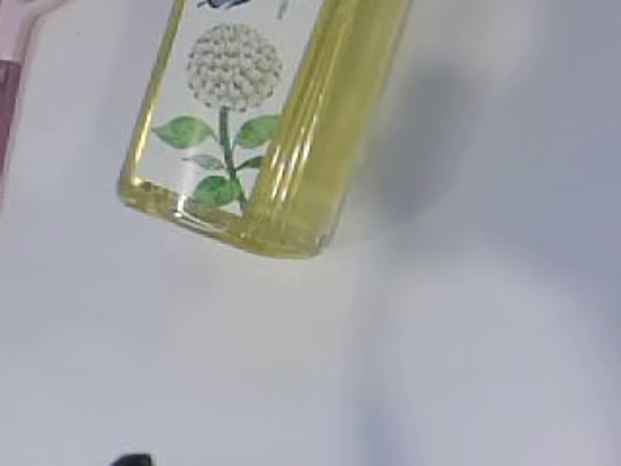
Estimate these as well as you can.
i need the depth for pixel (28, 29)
0.370 m

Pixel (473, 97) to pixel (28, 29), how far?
0.169 m

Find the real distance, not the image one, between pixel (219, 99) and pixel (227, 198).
0.029 m

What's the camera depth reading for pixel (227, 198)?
0.278 m

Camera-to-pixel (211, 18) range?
0.283 m

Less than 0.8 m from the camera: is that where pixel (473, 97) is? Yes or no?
yes

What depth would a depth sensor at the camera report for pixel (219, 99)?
0.280 m

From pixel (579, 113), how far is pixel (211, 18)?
0.121 m

